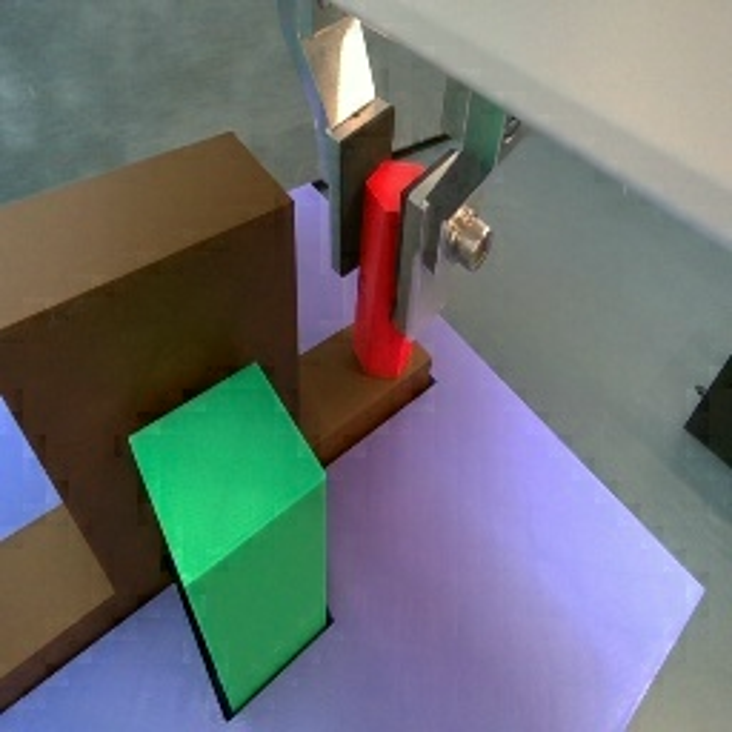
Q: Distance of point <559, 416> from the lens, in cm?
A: The camera is 25 centimeters from point <559, 416>.
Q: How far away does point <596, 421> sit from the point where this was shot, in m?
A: It's 0.25 meters away.
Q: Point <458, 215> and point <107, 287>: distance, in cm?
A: Around 8 centimeters.
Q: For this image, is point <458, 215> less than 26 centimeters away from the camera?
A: Yes
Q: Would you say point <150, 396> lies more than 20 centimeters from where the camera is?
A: No
